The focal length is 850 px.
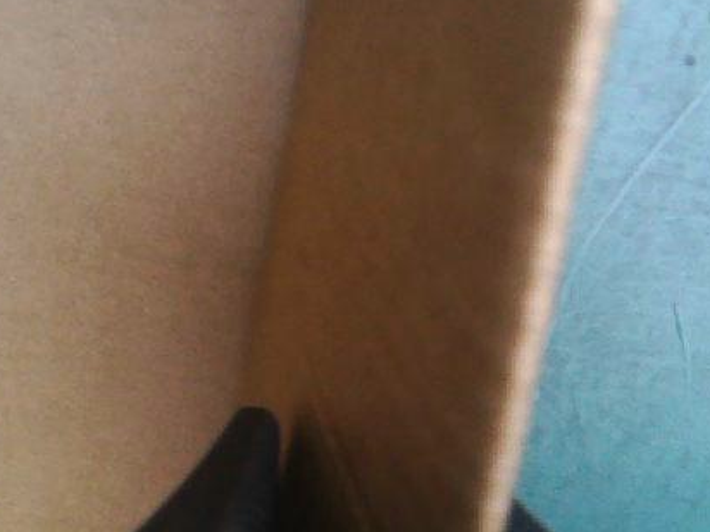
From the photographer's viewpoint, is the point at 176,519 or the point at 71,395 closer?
the point at 176,519

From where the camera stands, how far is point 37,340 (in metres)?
0.181

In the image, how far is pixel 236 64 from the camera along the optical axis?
17.0cm

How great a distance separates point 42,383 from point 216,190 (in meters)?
0.057

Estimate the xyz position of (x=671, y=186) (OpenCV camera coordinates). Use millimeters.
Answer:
(65, -16, 179)

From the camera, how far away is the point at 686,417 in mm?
190

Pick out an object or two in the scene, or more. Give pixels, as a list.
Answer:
- wall [421,217]

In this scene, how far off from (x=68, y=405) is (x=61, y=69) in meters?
0.072

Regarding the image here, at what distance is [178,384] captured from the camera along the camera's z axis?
184 mm

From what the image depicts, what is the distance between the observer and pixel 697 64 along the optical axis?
17.3 cm

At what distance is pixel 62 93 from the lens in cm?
17.0

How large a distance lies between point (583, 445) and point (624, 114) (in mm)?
72

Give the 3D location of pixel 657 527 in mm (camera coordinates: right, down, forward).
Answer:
(68, 59, 196)

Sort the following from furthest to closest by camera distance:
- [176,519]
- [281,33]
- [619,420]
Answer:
[619,420]
[281,33]
[176,519]

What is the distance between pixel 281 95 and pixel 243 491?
0.097m

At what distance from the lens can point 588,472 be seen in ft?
0.632

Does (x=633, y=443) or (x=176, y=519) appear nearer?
(x=176, y=519)

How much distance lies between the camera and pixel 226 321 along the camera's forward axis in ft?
0.595
